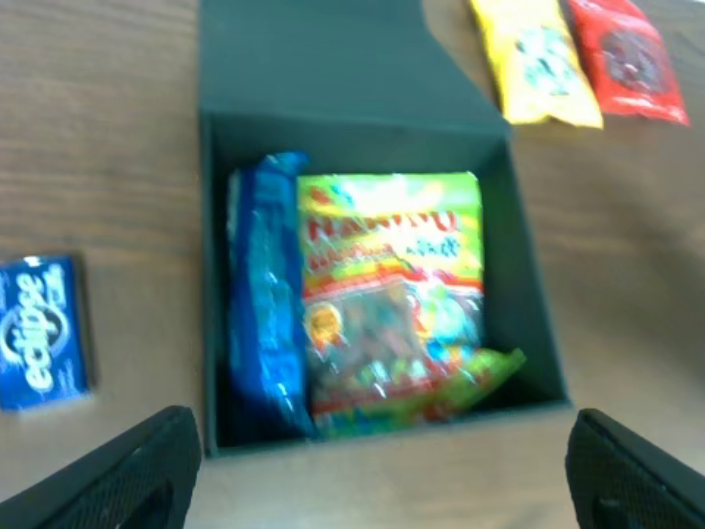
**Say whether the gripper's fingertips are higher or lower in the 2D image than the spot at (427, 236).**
lower

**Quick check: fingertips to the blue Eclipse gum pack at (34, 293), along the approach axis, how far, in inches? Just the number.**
5.9

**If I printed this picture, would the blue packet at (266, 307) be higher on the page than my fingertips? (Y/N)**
Y

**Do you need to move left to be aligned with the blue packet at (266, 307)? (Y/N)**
Y

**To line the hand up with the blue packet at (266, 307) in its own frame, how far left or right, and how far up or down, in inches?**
2.5 left / 2.7 down

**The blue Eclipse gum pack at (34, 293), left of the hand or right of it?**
left

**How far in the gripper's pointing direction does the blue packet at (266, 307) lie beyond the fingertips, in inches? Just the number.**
6.3

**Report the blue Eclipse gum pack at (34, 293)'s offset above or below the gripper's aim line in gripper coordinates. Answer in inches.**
2.1 down

